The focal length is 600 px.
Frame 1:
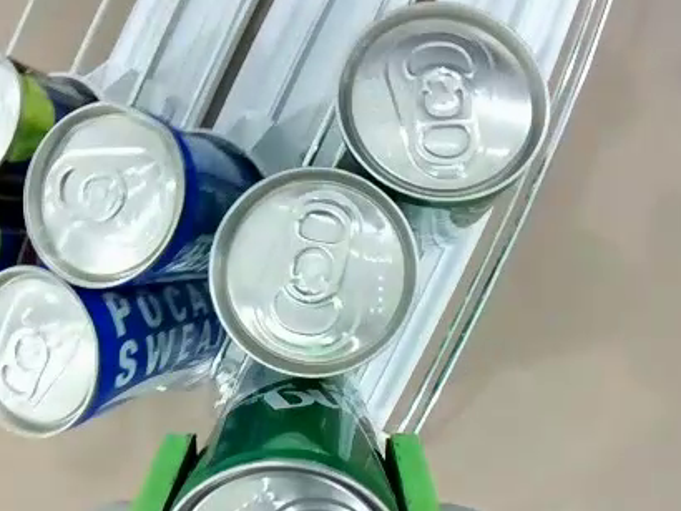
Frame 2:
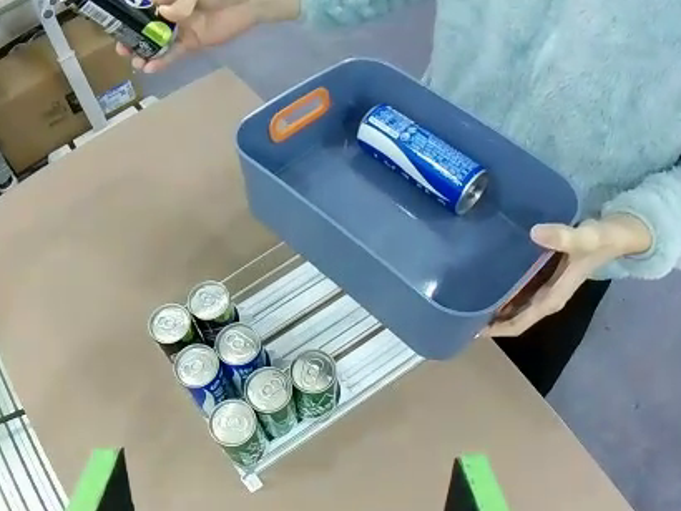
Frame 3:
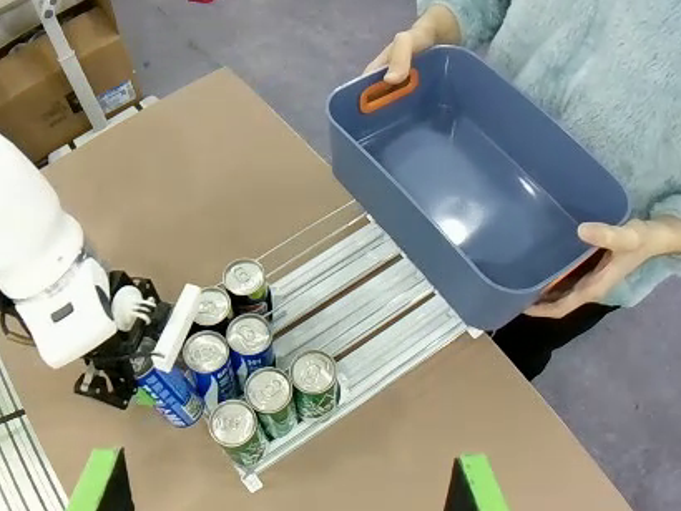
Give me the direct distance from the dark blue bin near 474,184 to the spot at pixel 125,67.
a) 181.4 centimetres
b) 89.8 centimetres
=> a
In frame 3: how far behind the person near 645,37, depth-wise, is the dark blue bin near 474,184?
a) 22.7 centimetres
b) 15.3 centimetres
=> b
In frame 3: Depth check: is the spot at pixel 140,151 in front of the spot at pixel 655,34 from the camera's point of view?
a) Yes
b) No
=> b
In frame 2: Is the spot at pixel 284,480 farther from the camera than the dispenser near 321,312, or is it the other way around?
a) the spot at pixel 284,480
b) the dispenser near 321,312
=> b
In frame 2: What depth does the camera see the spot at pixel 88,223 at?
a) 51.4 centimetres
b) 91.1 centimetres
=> b
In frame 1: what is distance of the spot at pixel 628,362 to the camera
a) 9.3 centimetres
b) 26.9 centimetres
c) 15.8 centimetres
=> b
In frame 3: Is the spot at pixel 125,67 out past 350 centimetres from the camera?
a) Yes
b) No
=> b
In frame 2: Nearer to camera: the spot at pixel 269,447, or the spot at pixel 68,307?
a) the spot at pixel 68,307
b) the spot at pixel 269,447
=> b
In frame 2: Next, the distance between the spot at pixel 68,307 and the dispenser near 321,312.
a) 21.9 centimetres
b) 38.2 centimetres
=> b
